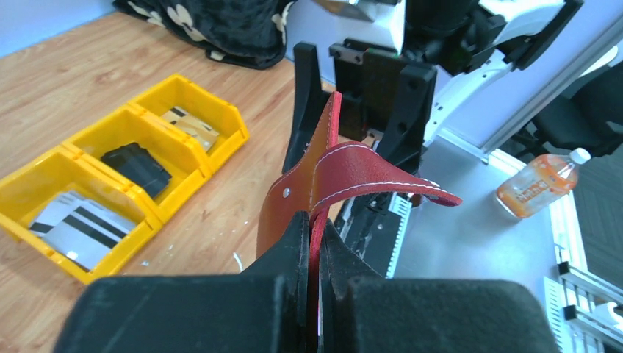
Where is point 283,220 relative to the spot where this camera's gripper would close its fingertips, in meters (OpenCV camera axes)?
(-0.019, 0.005, 0.036)

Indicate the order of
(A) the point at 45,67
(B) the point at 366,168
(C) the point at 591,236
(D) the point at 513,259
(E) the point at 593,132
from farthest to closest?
(C) the point at 591,236 → (E) the point at 593,132 → (D) the point at 513,259 → (A) the point at 45,67 → (B) the point at 366,168

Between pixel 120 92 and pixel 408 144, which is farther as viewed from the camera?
pixel 120 92

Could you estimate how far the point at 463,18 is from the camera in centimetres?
27.7

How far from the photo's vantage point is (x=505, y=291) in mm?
34

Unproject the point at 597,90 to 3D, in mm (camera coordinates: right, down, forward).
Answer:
(1965, -628, 2195)

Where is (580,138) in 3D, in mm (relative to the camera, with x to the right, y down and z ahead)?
(1723, -269, 2048)

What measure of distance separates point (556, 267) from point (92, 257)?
92.2 cm

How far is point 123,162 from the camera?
52.7 cm

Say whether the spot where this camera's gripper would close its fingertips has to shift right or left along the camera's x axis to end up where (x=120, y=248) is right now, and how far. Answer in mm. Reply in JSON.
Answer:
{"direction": "left", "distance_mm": 269}

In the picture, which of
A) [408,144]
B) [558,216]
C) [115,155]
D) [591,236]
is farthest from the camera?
[591,236]

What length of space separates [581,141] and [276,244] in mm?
2603

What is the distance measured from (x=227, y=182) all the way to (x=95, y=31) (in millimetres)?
493

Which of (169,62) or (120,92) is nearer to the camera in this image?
(120,92)

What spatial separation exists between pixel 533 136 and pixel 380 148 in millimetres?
2643

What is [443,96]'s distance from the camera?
0.557m

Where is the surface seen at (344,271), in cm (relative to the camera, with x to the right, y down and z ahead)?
(0.7, 2.4, 8.1)

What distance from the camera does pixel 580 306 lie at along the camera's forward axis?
26.84 inches

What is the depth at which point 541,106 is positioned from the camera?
75.7cm

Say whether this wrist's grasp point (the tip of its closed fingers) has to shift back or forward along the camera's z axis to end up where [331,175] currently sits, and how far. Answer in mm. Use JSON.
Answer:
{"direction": "back", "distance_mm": 33}

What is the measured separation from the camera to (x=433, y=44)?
29.6 centimetres

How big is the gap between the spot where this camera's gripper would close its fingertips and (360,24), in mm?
169

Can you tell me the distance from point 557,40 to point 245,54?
68.5cm

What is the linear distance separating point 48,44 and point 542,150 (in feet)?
9.087

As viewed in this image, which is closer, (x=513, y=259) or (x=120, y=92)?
(x=120, y=92)

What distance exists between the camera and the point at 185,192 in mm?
515

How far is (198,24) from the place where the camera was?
2.305 feet
